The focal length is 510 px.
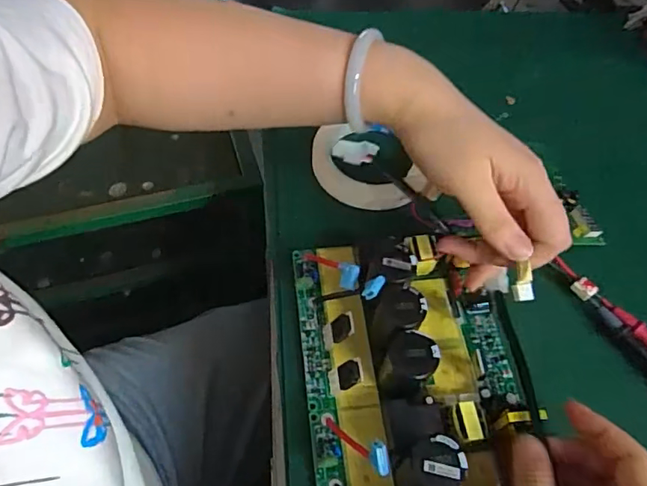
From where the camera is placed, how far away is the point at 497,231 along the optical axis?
298mm

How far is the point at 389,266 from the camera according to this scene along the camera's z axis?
336mm

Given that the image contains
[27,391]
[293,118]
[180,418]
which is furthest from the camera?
[180,418]

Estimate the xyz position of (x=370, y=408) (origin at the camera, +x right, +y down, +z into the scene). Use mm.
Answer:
(30, 108, 338)

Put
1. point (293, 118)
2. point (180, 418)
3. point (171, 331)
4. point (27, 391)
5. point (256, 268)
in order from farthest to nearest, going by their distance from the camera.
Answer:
1. point (256, 268)
2. point (171, 331)
3. point (180, 418)
4. point (293, 118)
5. point (27, 391)

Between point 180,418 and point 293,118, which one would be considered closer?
point 293,118

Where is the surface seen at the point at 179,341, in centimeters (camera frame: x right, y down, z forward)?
(-16.6, 11.3, 58.6)

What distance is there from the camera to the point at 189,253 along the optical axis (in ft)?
2.262

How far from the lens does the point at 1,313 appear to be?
0.697ft

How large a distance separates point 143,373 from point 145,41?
1.140 ft

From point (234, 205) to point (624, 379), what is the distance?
49.1 cm

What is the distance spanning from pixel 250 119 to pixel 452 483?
24.2cm

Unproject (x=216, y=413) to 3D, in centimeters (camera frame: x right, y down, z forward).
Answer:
(-10.9, 17.3, 51.9)

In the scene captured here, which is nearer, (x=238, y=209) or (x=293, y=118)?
(x=293, y=118)

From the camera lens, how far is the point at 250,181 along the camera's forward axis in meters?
0.585

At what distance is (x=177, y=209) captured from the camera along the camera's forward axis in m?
0.571

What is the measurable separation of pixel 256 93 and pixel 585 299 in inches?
10.88

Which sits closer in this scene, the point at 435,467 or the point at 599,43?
the point at 435,467

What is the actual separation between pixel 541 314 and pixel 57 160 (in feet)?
1.166

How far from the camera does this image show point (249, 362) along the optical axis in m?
0.582

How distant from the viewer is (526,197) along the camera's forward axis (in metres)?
0.297

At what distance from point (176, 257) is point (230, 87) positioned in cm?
42.1

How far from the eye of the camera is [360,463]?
0.318 m
